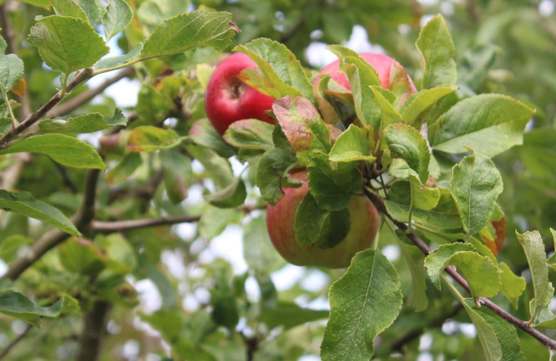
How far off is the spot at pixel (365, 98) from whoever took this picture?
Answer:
24.8 inches
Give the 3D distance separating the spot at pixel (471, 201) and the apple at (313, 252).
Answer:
5.1 inches
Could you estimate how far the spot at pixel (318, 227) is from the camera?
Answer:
25.2 inches
